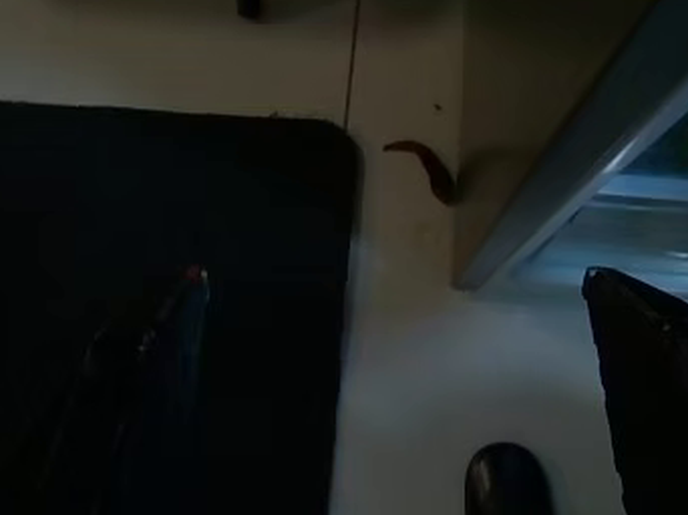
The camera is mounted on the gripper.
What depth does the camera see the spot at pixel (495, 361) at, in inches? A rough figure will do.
26
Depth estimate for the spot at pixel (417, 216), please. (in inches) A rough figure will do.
28
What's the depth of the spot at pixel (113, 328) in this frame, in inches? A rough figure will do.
4
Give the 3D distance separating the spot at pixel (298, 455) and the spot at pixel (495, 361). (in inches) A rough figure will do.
7
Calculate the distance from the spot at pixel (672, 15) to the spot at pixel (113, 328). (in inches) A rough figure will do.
5
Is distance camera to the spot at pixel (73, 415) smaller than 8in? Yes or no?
Yes
